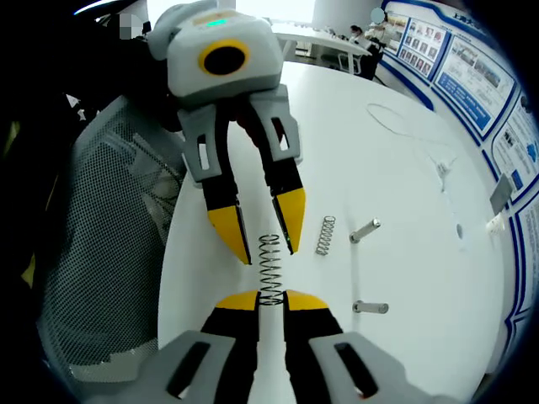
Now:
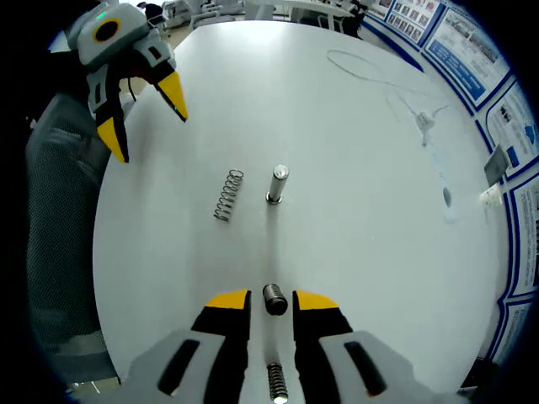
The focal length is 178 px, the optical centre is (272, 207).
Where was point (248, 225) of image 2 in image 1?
[339, 258]
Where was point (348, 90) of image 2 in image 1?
[390, 146]
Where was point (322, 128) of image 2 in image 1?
[378, 183]
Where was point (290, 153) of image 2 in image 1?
[361, 203]
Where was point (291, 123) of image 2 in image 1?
[358, 178]
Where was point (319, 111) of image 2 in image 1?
[374, 168]
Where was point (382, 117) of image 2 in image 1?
[414, 170]
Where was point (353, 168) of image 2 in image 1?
[400, 215]
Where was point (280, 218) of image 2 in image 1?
[359, 253]
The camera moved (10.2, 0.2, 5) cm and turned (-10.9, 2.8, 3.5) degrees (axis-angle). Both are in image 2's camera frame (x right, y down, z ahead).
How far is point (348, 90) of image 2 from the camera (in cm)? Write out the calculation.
Same point in image 1: (390, 146)
Lens distortion: too large to triangulate
Estimated depth: about 25.2 cm
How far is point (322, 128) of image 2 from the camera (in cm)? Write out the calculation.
Same point in image 1: (378, 183)
Lens distortion: too large to triangulate
Estimated depth: about 21.6 cm
